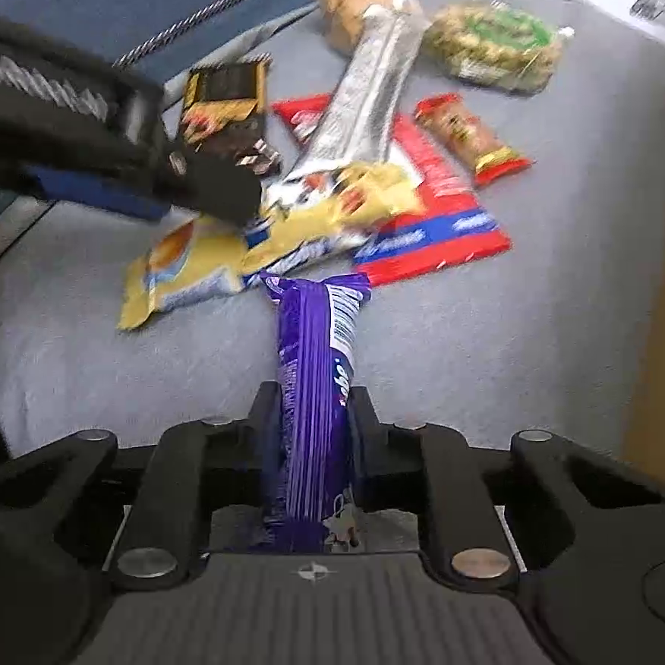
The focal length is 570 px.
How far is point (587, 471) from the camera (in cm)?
7.6
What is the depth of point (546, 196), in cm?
24.5
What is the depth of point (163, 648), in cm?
4.3
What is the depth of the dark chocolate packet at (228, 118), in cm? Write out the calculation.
Real span ≈ 4.3 cm
Endpoints: (180, 124), (266, 115)
Apparent span = sqrt((266 - 180)^2 + (124 - 115)^2) = 86 px
Distance = focal length * real span / apparent span = 570 * 4.3 / 86 = 28.5 cm
